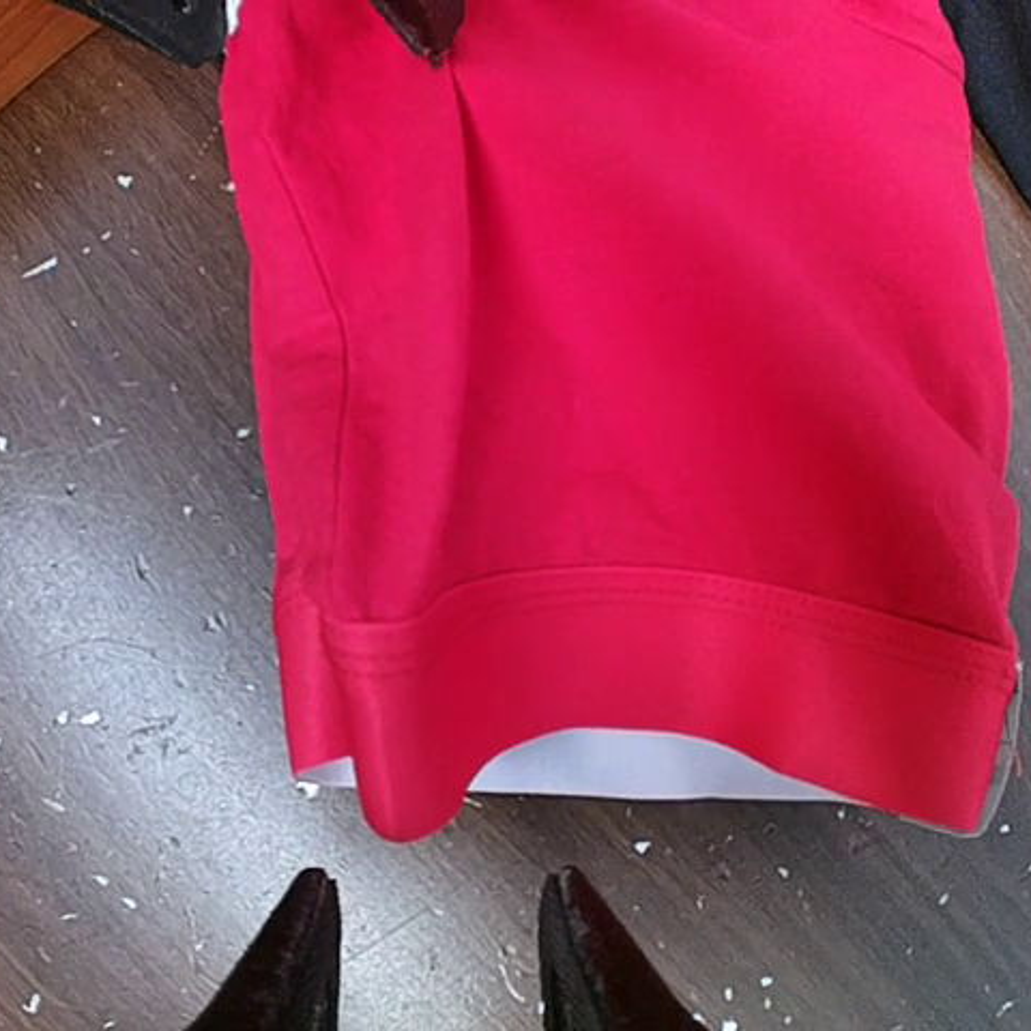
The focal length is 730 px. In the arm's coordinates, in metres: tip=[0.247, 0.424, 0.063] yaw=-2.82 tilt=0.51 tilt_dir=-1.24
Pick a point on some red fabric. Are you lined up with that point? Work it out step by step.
Red fabric: pixel (626, 327)
Where the gripper would land: (439, 801)
Error right in the picture ~ 0.036 m
Error up in the picture ~ 0.091 m
Picture right, in the arm's axes = (cos(yaw), sin(yaw)) = (cos(-2.82), sin(-2.82)) = (-0.949, -0.316)
Picture up, in the arm's axes = (-sin(yaw), cos(yaw)) = (0.316, -0.949)
Move = error right * picture right + error up * picture up = 0.036 * (-0.949, -0.316) + 0.091 * (0.316, -0.949) = (-0.005, -0.098) m
Target = tip + move = (0.247, 0.424) + (-0.005, -0.098) = (0.242, 0.326) m
Distance to move = sqrt((-0.005)**2 + (-0.098)**2) = 0.098 m
Lined up (within 0.02 m)? 0.098 >= 0.02, so no
